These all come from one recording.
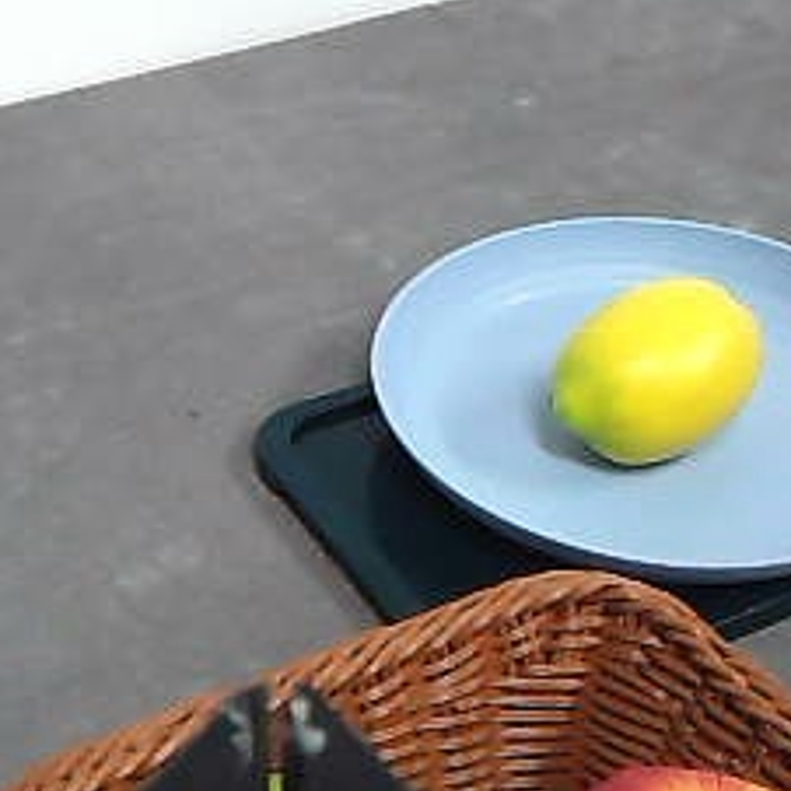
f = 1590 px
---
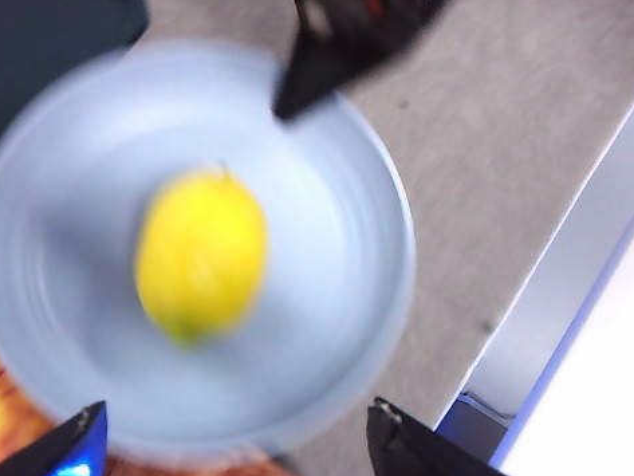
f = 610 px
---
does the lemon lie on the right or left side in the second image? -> Left.
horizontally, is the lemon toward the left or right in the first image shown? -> Right.
